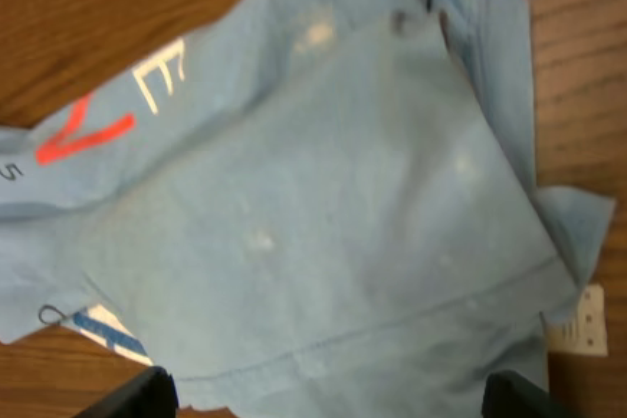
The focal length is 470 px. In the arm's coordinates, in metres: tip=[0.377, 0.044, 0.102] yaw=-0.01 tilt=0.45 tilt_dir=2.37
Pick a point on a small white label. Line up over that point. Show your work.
Small white label: at (577, 338)
Spot straight below the gripper: (409, 284)
Offset right in the image ≈ 0.062 m
Offset up in the image ≈ -0.019 m
Image right, in the arm's axes = (cos(yaw), sin(yaw)) = (cos(-0.01), sin(-0.01)) = (1.000, -0.010)
Image up, in the arm's axes = (-sin(yaw), cos(yaw)) = (0.010, 1.000)
Move = offset right × image right + offset up × image up = 0.062 × (1.000, -0.010) + (-0.019) × (0.010, 1.000) = (0.062, -0.020) m
New position = tip + move = (0.377, 0.044) + (0.062, -0.020) = (0.439, 0.024) m
Length of the move = √(0.062² + (-0.020)²) = 0.065 m
Already lined up (within 0.02 m)? 0.065 ≥ 0.02, so no
